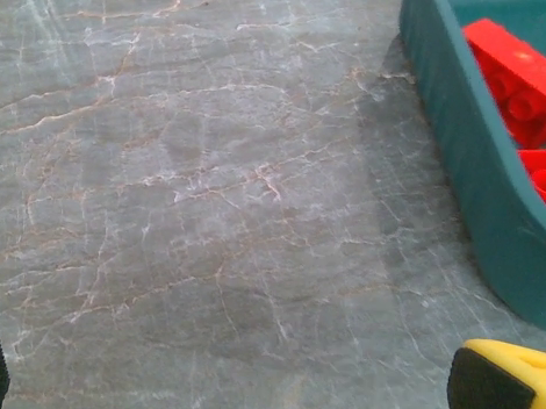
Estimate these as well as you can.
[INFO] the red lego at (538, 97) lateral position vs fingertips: right: 0.14 meters
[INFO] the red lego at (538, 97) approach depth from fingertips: 0.14 meters
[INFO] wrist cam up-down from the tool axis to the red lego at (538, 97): up: 0.02 meters
